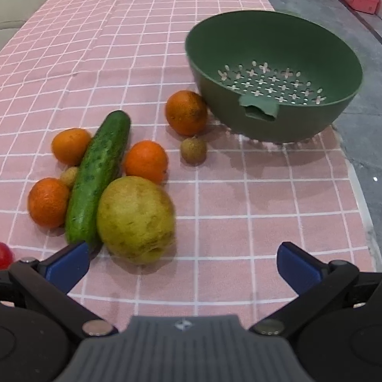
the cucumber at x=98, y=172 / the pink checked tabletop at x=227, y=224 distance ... 12.1 cm
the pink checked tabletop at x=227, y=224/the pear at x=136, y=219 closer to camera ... the pear
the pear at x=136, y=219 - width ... 6.0 cm
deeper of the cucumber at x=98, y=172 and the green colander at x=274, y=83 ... the green colander
